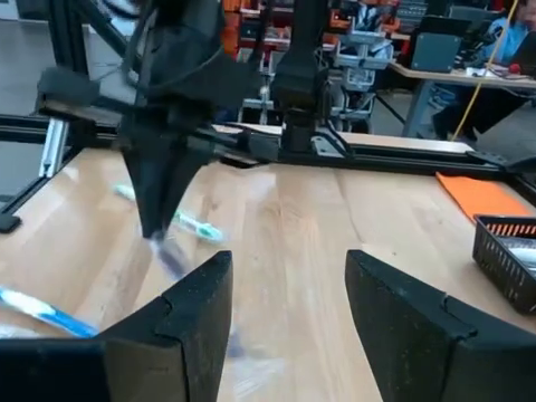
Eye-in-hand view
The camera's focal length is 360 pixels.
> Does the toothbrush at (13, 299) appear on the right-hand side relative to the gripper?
No
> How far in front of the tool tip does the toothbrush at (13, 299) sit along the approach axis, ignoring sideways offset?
The toothbrush at (13, 299) is 16.5 cm ahead.
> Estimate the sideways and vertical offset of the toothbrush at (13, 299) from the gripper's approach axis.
The gripper should go 21.9 cm to the left and 13.3 cm down.
